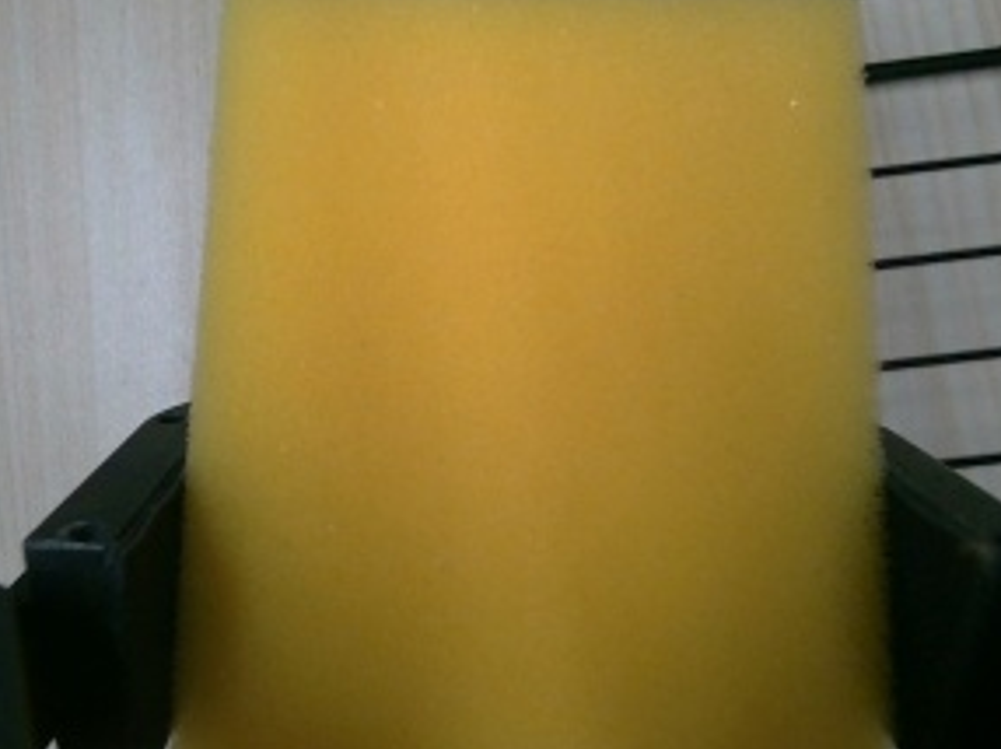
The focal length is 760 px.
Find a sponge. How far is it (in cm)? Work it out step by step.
Location: (530, 400)
Edge pixels: (194, 392), (873, 392)
Apparent size = 873 - 194 = 679 px
Actual size: about 6.6 cm
Distance from the camera = focal length * actual size / apparent size = 760 * 6.6 / 679 = 7.4 cm
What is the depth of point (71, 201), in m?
0.179
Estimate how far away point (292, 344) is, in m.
0.072
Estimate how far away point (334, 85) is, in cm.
7.3
